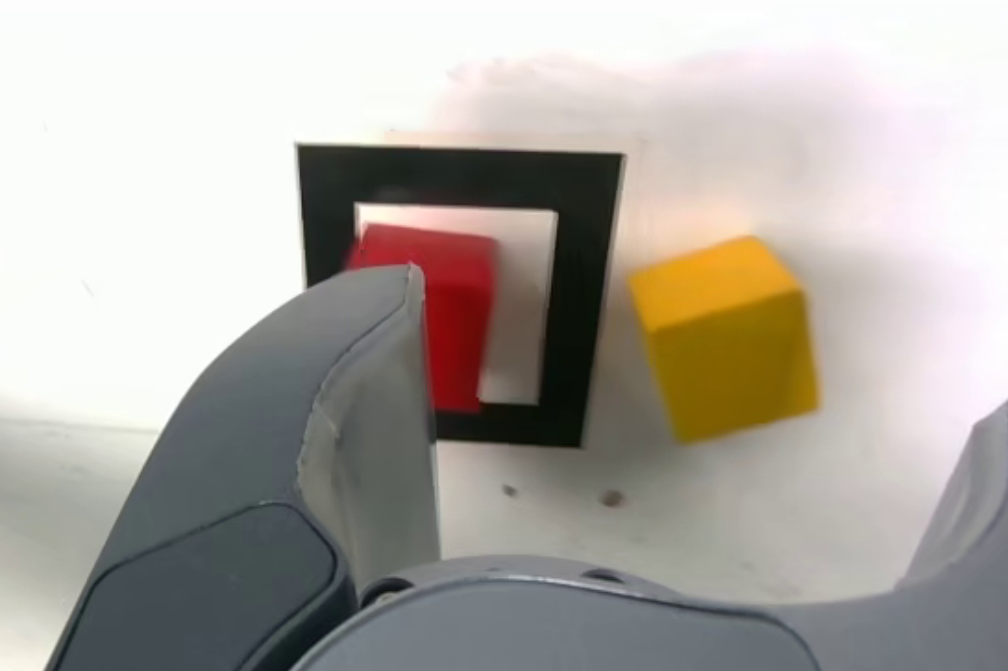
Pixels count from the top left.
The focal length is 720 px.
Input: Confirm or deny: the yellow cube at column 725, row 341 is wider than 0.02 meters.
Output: yes
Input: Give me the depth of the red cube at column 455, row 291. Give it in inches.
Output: Looks like 7.5 inches.
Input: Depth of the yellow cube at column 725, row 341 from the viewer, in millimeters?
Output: Depth: 193 millimeters.
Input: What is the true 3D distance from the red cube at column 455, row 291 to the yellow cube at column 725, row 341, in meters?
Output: Around 0.074 meters, point to point.
